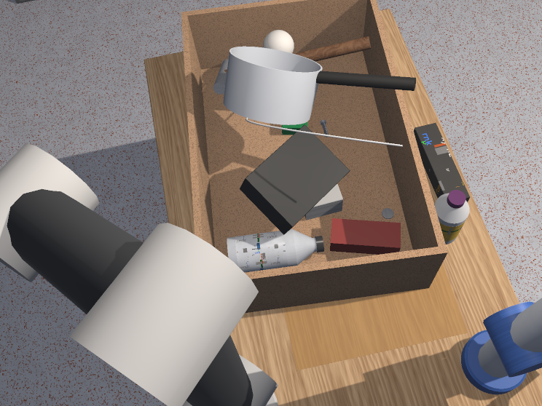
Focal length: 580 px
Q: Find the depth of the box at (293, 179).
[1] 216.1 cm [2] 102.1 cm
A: 2
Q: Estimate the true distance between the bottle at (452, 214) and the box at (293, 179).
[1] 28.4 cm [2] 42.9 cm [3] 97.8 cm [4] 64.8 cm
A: 1
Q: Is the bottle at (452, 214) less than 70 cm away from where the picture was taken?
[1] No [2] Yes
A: 1
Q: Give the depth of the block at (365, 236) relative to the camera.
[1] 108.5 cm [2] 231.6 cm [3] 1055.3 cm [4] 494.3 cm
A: 1
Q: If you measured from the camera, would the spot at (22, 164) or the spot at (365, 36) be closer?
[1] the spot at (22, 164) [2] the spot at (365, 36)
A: 1
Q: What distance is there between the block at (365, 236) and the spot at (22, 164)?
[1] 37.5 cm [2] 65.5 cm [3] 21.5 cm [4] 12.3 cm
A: 2
